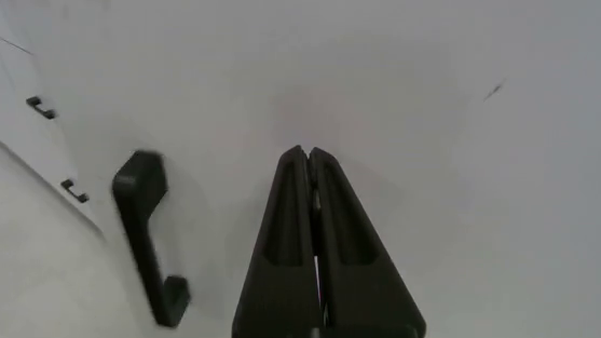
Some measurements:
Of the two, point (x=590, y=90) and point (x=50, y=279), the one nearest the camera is point (x=590, y=90).
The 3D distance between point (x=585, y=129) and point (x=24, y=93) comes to 112.4 cm.
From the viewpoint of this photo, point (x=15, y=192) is 109.8 cm away.
